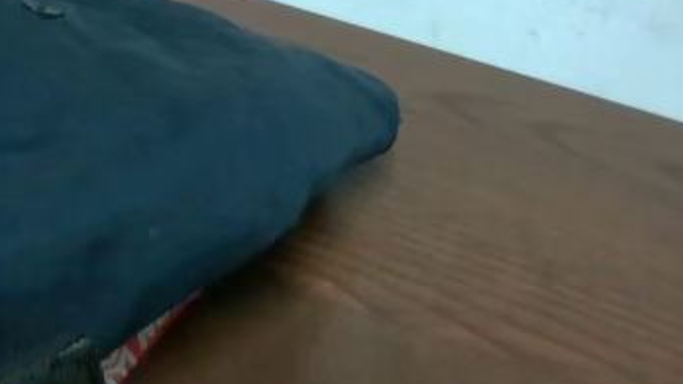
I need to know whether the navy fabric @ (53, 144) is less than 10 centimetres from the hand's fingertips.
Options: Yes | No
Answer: No
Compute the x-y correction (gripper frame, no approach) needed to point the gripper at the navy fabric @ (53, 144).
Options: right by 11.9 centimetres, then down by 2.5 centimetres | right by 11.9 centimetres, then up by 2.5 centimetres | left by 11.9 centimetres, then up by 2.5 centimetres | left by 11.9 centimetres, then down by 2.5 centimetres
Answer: left by 11.9 centimetres, then down by 2.5 centimetres
